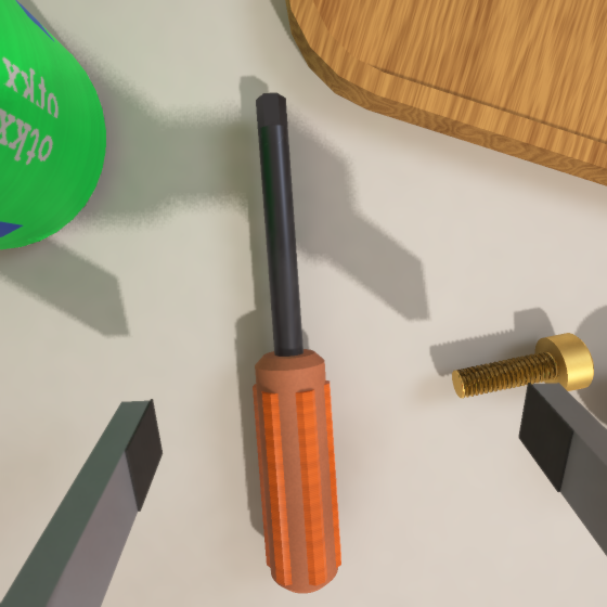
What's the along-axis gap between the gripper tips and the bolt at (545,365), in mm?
Roughly 31 millimetres ahead of the tips.
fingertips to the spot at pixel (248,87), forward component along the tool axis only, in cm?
7 centimetres from the fingertips.
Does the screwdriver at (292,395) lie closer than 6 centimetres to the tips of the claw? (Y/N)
Y.
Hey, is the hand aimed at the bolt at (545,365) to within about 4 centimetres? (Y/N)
N.
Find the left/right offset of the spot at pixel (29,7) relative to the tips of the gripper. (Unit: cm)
10 centimetres to the left, approximately.
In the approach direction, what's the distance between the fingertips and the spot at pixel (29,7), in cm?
The spot at pixel (29,7): 8 centimetres.
